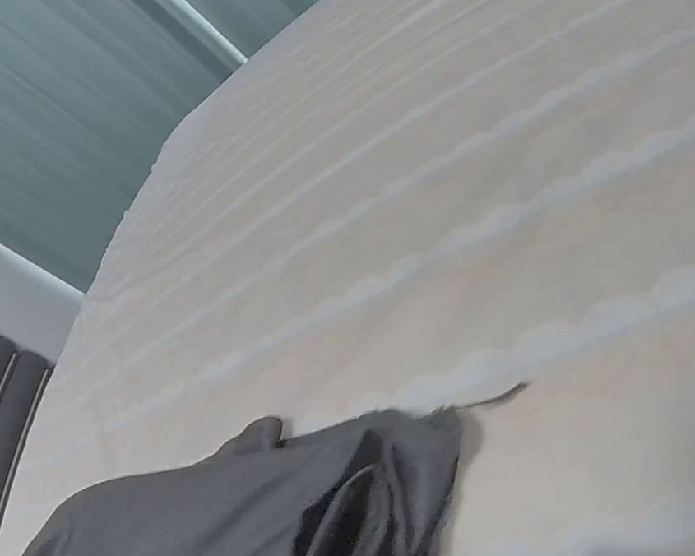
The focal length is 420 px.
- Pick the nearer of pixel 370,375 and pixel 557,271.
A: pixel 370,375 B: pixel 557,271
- B: pixel 557,271
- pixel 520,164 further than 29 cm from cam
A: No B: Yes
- A: No
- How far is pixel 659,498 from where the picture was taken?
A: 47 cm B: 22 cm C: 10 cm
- C: 10 cm
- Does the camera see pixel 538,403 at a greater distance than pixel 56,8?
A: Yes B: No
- B: No
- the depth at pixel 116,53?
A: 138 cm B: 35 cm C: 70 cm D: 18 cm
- A: 138 cm
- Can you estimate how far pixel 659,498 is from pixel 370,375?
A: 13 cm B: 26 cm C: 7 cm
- A: 13 cm
